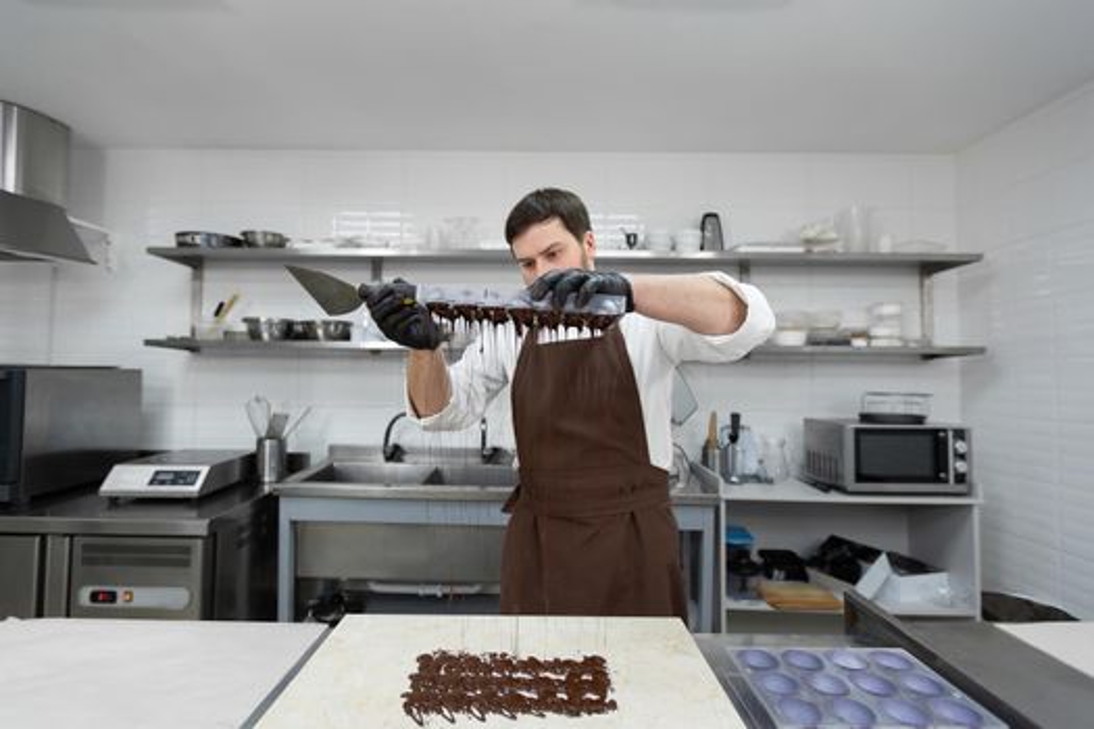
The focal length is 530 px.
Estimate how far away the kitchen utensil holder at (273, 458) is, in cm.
273.8
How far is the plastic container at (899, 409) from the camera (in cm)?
274.2
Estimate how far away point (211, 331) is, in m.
2.781
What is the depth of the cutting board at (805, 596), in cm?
242.0
